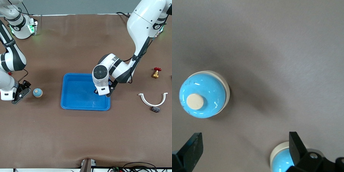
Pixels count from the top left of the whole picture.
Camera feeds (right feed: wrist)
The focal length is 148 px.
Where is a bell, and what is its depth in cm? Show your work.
Position in the image: (203, 94)
Edges: (186, 112), (222, 76)
Size in pixels = √((222 − 186)² + (112 − 76)²) = 51 px
True size ≈ 6.3 cm
Distance from the camera = focal length × true size ÷ size in pixels = 148 × 6.3 ÷ 51 = 18.3 cm
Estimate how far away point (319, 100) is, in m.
0.204
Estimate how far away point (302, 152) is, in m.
0.114
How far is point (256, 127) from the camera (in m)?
0.216
